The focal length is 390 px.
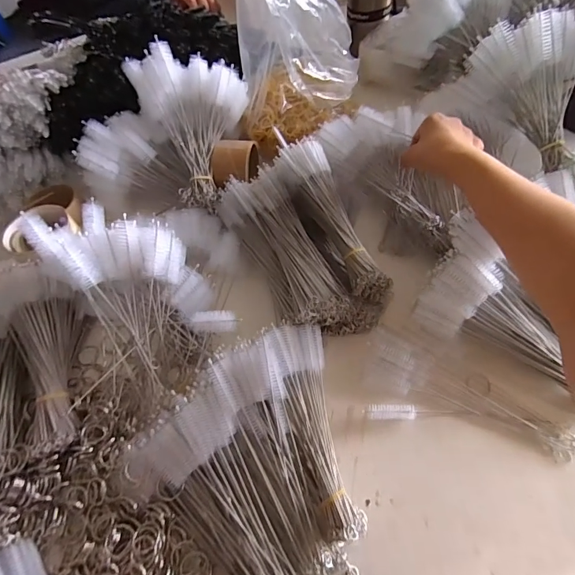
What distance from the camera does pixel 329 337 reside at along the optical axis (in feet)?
1.500

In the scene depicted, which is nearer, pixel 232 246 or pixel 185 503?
pixel 185 503

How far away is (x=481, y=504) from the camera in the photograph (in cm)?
37.6

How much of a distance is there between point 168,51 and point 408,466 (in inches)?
22.02

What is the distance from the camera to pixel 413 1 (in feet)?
1.765

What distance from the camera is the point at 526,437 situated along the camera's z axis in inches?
15.63

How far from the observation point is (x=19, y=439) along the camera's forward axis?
16.68 inches

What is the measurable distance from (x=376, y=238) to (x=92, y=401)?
39.0 cm

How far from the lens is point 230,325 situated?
42.3 centimetres

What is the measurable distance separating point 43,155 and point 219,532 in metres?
0.581

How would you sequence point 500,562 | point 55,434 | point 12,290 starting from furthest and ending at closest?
point 12,290 > point 55,434 > point 500,562

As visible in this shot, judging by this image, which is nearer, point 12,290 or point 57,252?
point 57,252

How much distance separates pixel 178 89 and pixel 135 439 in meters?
0.423

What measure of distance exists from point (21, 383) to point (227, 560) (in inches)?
11.62

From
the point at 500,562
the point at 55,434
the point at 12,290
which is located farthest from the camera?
the point at 12,290

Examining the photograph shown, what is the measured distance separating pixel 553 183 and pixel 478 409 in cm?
29.4

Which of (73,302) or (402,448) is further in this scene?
(73,302)

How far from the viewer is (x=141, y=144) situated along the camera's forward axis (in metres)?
0.525

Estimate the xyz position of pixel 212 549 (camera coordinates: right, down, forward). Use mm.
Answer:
(-67, 236, 370)

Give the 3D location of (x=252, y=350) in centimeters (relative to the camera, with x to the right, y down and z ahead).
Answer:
(-3.5, 6.4, 40.8)

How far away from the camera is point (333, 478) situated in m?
0.372

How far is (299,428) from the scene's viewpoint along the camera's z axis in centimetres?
39.0

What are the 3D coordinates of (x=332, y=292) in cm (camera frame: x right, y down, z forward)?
(5.3, 0.5, 45.0)
